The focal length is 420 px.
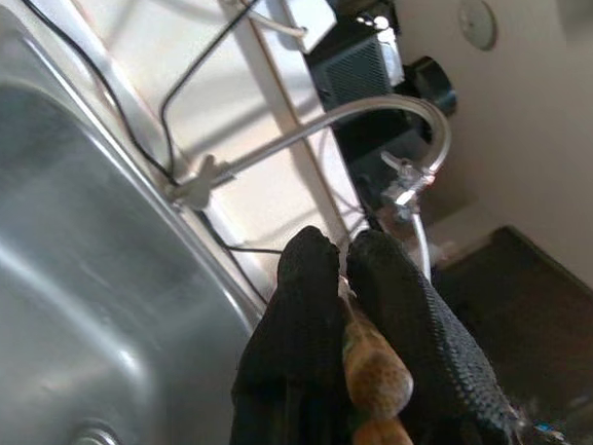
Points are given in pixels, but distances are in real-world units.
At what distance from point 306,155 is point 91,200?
0.984 feet

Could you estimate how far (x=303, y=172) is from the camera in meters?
0.637

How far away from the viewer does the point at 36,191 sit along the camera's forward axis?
406 millimetres

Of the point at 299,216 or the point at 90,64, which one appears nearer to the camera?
the point at 90,64

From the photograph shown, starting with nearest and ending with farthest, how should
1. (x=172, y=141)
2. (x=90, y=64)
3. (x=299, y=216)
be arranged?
1. (x=90, y=64)
2. (x=172, y=141)
3. (x=299, y=216)

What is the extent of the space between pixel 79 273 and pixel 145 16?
29.7cm

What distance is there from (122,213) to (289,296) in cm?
43.5

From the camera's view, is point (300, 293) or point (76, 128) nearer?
point (300, 293)

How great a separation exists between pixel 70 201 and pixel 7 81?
156mm

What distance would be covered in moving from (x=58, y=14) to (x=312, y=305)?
0.470 meters

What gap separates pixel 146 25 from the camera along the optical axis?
1.488ft

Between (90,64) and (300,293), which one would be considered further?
(90,64)

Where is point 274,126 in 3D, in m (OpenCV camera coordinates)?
(-0.030, -0.132, 0.578)

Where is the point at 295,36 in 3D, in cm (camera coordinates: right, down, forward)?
(-0.1, -20.8, 46.3)

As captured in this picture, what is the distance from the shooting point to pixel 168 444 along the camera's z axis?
529 millimetres

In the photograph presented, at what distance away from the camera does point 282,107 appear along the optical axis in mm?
563

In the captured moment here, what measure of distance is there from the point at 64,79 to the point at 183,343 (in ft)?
1.182

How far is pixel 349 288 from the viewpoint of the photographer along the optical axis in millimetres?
83

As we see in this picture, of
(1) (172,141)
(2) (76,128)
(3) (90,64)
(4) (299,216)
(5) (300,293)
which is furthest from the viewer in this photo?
(4) (299,216)

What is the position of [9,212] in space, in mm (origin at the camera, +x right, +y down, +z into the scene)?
(-278, -10, 407)

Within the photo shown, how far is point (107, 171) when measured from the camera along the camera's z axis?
1.395 ft

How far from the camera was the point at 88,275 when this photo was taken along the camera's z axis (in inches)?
19.37

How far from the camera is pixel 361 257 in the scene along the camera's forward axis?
0.084 m
